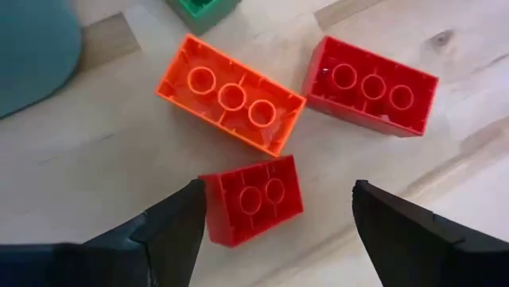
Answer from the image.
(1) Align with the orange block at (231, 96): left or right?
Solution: Left
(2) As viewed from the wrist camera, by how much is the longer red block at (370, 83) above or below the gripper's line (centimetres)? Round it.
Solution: Up: 4 centimeters
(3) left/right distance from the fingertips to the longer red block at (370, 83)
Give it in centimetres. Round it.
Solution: Right: 5 centimeters
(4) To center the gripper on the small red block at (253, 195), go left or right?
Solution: Left
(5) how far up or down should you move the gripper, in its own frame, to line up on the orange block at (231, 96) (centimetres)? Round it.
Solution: Up: 4 centimeters
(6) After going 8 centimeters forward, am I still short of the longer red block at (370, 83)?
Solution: Nope
